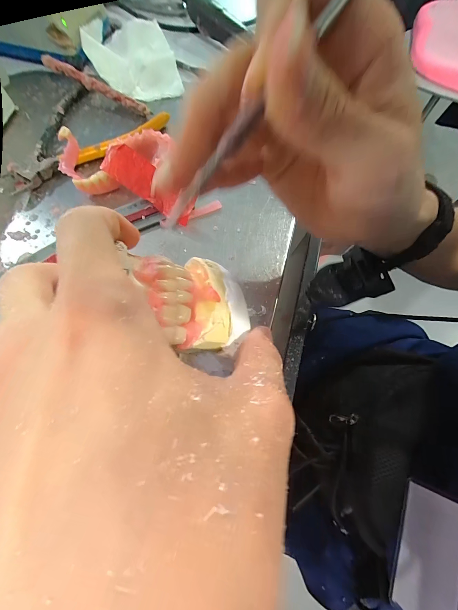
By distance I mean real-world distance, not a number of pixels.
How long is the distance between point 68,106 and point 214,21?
0.186 metres

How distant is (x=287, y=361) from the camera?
27.2 cm

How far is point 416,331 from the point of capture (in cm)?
45.5

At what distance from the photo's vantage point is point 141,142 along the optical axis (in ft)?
0.751

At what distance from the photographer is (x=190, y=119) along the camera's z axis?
8.6 cm

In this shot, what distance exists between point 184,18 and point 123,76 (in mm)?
149

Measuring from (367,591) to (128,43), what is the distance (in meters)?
0.655

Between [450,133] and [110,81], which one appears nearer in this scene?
[110,81]

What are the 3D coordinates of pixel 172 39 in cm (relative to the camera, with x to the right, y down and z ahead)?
(-6.7, -31.2, 31.9)

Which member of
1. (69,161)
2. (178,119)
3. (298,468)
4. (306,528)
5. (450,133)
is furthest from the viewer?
(450,133)

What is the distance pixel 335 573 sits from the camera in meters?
0.327

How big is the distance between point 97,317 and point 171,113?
11.82 inches

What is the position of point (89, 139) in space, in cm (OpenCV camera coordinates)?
(-13.0, -15.4, 25.3)

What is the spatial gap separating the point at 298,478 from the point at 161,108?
1.431 feet

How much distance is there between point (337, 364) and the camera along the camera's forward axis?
1.377 feet

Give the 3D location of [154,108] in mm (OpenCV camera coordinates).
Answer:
(-77, -204, 281)

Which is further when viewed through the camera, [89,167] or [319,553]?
[319,553]

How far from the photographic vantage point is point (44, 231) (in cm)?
21.0

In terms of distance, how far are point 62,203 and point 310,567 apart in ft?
1.624

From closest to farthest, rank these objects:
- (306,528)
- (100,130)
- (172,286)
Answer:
(172,286) < (100,130) < (306,528)

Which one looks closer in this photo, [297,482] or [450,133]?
[297,482]

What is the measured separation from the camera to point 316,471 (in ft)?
1.044

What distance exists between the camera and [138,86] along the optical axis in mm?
274
